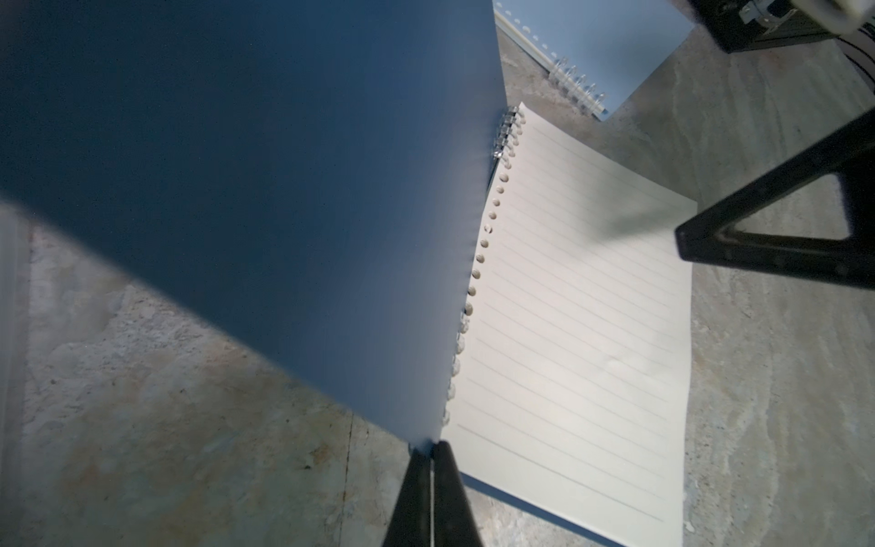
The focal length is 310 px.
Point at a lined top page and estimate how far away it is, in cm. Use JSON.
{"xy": [566, 409], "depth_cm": 16.0}
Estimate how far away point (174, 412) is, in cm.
12.4
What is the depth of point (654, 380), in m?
0.176
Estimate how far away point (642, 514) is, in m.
0.153
